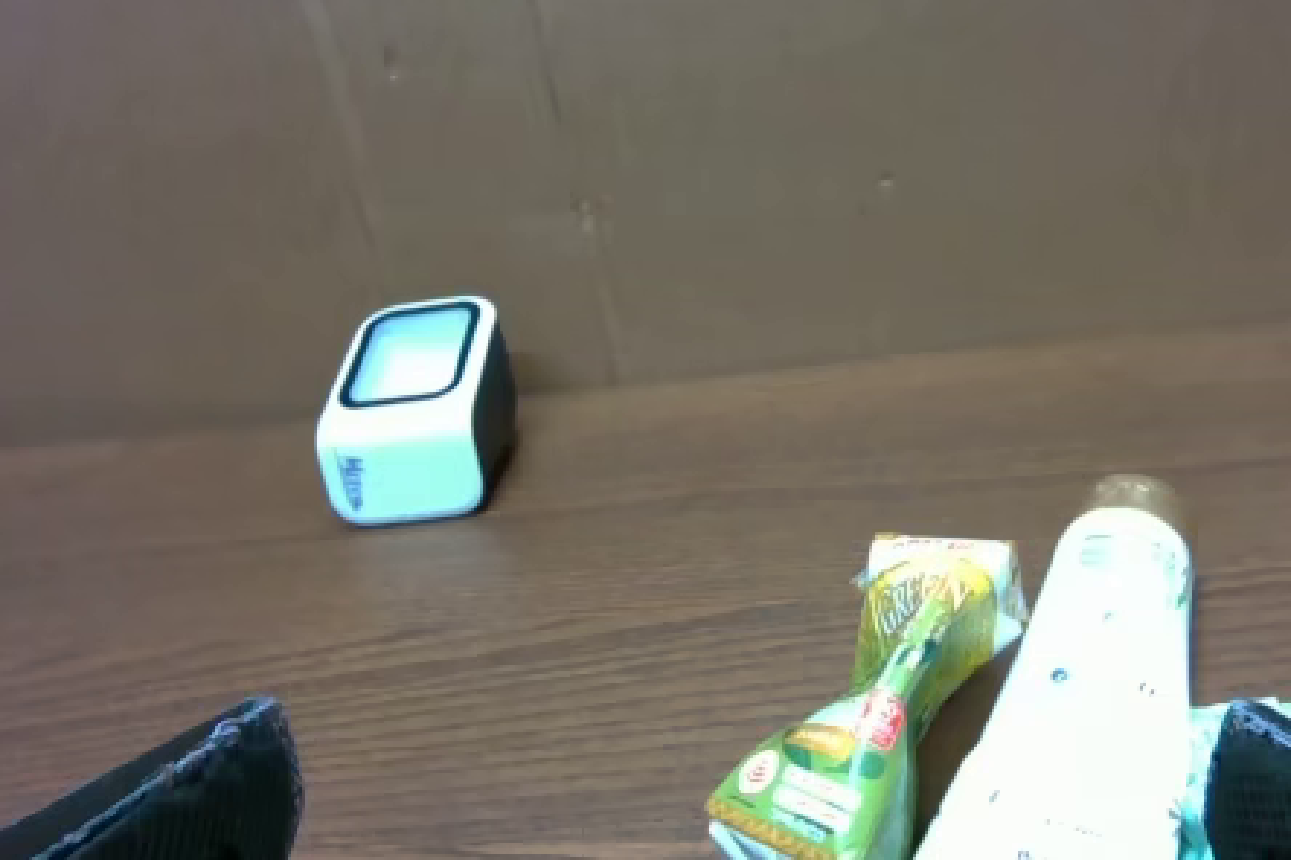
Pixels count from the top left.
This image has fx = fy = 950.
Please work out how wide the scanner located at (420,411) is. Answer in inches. 4.4 in
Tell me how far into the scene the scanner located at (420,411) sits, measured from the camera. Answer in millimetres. 507 mm
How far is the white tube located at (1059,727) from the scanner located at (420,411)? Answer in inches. 14.3 in
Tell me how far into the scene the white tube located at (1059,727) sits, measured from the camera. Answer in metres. 0.281 m
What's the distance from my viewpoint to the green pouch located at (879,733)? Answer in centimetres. 26.5 cm
